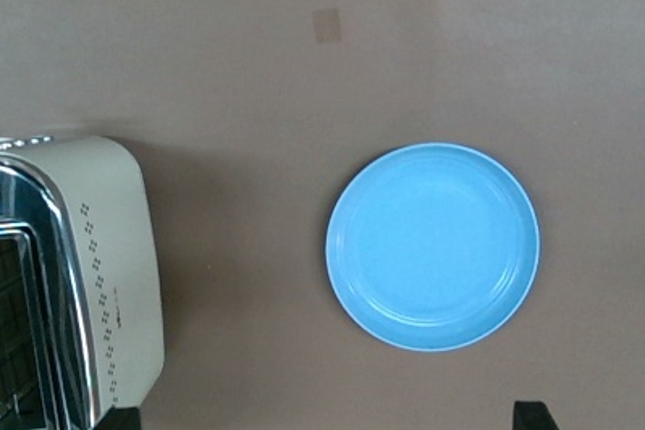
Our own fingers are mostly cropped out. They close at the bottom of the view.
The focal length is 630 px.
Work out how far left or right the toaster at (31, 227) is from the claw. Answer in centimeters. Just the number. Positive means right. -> -20.9
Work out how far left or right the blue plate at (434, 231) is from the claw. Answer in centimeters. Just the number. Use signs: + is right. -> +6.8
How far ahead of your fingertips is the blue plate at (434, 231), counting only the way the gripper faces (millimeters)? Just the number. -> 427
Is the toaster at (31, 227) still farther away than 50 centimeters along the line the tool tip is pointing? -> No.
